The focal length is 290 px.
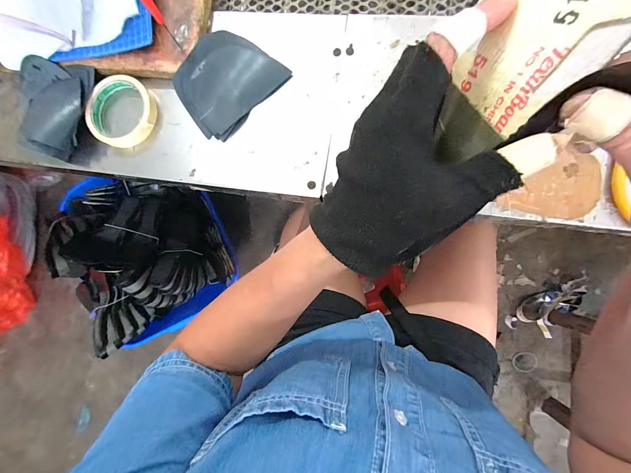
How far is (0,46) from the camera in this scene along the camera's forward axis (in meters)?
0.370

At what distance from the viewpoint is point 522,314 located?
940mm

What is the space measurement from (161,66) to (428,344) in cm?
52.2

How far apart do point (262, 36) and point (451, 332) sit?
497 mm

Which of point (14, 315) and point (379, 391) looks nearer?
point (379, 391)

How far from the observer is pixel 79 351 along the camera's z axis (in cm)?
114.7

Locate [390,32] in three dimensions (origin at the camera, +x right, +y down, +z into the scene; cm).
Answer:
(9.2, -25.2, 36.0)

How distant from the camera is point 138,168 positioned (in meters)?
0.402

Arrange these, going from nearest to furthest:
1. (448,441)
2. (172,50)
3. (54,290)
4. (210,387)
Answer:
(448,441)
(210,387)
(172,50)
(54,290)

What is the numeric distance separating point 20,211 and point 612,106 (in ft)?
5.361

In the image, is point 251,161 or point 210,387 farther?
point 251,161

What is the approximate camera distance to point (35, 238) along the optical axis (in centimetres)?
123.2

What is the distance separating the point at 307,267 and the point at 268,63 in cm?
30.2

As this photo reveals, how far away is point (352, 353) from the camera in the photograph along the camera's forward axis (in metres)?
0.292

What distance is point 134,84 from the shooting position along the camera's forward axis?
15.04 inches

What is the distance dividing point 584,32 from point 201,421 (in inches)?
11.44

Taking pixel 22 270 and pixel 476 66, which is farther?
pixel 22 270

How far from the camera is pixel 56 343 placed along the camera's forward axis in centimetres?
107.7

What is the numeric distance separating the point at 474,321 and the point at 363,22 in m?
0.452

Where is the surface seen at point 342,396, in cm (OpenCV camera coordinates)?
(1.9, 11.3, 20.6)

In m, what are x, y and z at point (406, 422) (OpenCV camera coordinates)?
(0.064, 0.131, 0.206)

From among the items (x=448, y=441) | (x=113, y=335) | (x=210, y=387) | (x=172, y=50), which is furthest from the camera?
(x=113, y=335)

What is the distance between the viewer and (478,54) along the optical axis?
0.157 m
